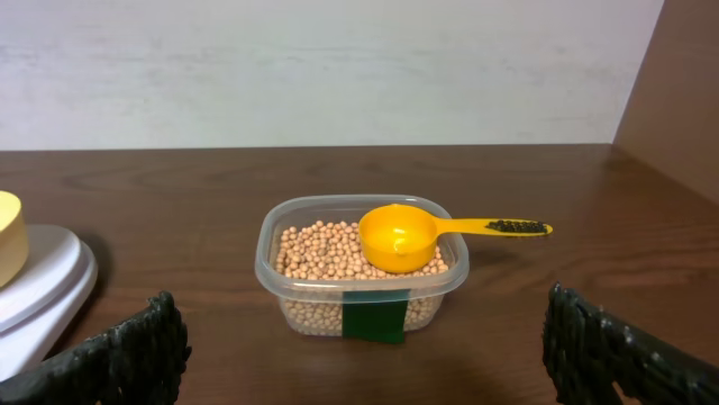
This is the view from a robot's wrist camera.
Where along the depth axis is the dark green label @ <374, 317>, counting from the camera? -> 271 mm.
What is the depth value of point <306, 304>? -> 256 mm.
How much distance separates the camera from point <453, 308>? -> 319 mm.
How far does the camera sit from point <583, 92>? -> 624 mm.
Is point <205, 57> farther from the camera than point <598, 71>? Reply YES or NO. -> NO.
